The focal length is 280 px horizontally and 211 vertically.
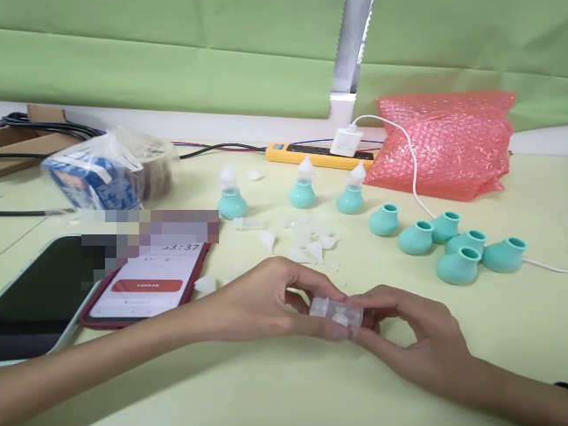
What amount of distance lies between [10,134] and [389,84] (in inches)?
26.84

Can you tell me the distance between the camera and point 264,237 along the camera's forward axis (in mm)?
352

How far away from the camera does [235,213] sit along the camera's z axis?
373 mm

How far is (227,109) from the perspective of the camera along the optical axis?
0.507 metres

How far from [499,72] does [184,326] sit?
64.6cm

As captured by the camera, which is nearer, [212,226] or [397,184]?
[212,226]

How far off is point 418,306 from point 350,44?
22.81 inches

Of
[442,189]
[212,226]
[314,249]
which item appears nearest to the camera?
[314,249]

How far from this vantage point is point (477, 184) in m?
0.405

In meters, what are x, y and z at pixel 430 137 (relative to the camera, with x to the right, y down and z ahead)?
(0.234, -0.158, 0.406)

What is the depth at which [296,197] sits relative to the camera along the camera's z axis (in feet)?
1.295

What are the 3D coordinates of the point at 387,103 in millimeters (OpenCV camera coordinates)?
(192, -268, 468)

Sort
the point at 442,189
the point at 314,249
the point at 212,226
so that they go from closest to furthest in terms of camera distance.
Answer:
the point at 314,249
the point at 212,226
the point at 442,189

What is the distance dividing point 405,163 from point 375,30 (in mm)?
308

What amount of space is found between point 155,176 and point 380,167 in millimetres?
338

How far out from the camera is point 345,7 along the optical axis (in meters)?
0.405

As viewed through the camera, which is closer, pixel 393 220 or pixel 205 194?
pixel 393 220

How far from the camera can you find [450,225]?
329 mm

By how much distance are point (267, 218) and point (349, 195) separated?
0.389ft

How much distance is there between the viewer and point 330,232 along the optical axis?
36.5 cm

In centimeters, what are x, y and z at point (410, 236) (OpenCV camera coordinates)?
(15.1, 3.7, 32.7)

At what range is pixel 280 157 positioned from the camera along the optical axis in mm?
507
